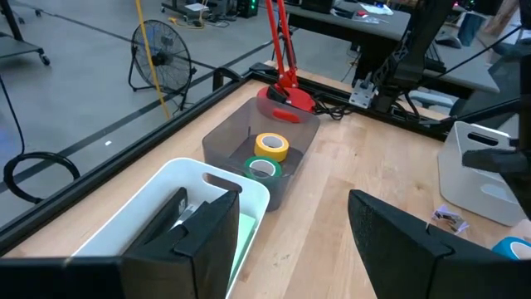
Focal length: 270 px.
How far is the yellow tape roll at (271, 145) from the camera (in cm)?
48.1
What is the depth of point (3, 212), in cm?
124.6
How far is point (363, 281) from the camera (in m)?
0.336
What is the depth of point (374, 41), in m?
0.884
